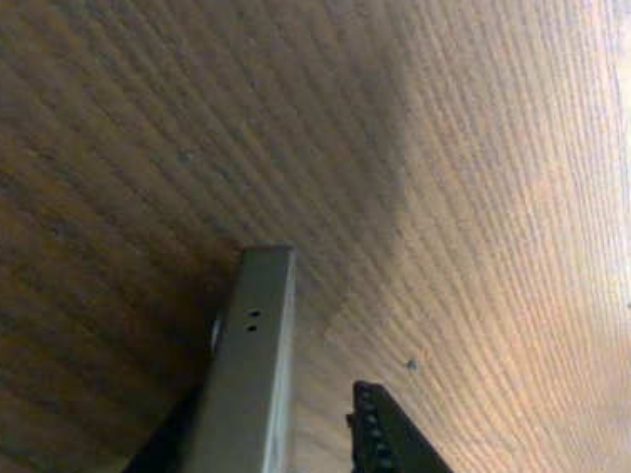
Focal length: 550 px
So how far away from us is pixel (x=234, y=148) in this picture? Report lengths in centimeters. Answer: About 8.4 centimeters from the camera.
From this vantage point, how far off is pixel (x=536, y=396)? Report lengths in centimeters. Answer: 21.1 centimeters, roughly.
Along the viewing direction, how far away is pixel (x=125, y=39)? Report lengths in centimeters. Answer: Around 6.8 centimeters.
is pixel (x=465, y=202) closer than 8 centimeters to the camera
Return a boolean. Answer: false
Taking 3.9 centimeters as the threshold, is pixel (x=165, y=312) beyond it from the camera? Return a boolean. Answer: true
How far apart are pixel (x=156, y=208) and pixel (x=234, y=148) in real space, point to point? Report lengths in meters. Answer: approx 0.015 meters
